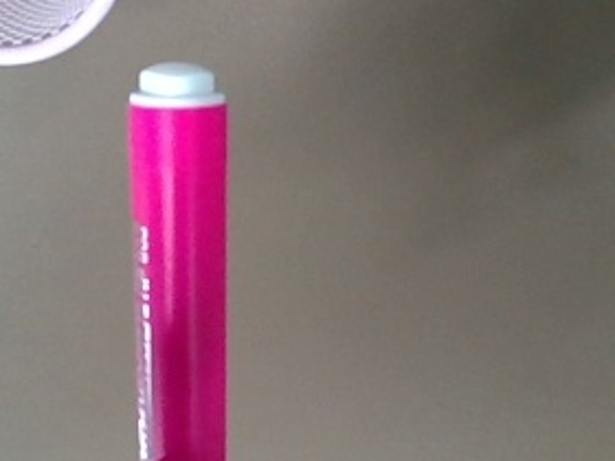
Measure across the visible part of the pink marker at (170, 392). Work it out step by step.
True span ≈ 1.4 cm
Edge pixels: (139, 392), (225, 392)
Span in pixels = 225 − 139 = 86 px
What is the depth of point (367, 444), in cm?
41.8
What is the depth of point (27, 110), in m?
0.344
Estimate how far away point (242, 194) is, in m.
0.343
